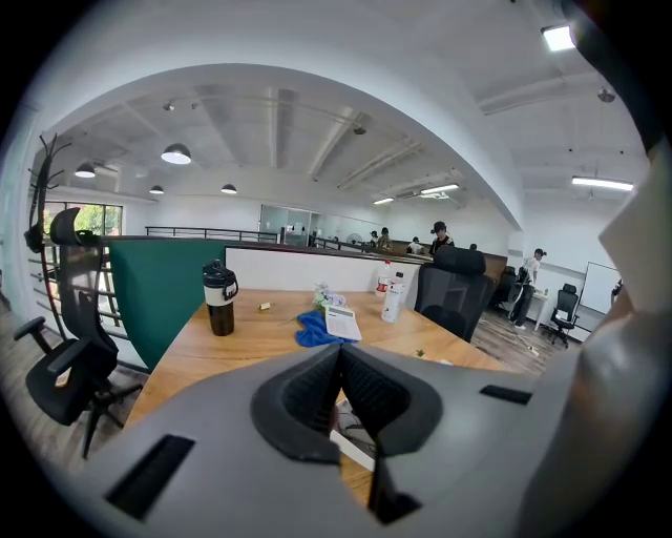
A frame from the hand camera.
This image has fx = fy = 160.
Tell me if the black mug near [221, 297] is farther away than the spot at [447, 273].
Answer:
no
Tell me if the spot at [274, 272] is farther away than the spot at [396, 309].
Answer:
yes
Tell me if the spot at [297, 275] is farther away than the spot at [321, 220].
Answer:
no
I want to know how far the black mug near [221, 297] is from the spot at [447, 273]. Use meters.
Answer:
~1.24 m
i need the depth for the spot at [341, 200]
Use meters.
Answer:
~5.92 m
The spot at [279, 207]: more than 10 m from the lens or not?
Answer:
no
